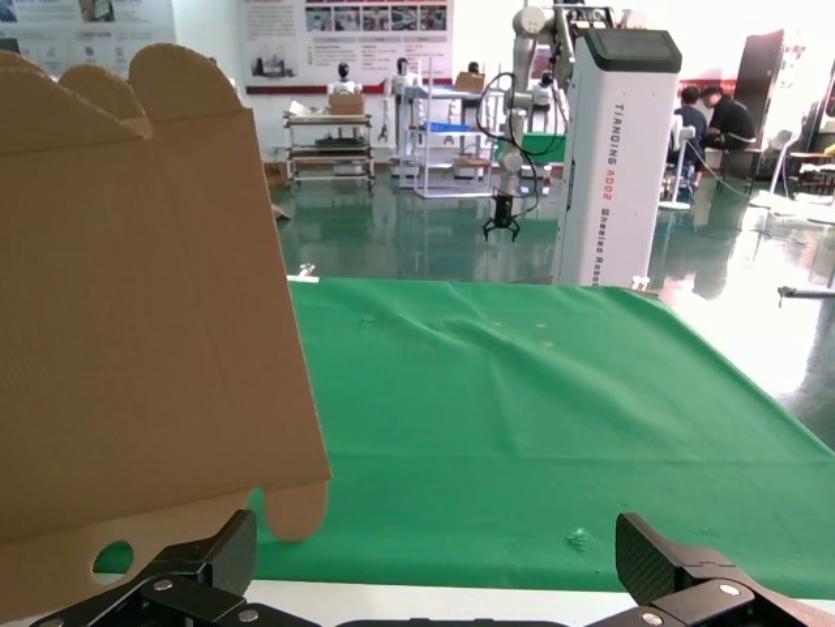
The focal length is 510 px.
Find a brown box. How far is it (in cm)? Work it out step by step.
Position in the image: (343, 103)
Endpoints: (330, 104), (364, 104)
Size in the image = 364 - 330 = 34 px
Real size: about 34.4 cm
Distance = focal length * real size / size in the image = 510 * 34.4 / 34 = 516.0 cm
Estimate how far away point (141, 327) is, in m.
0.26
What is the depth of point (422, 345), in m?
0.64
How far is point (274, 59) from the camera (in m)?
5.42
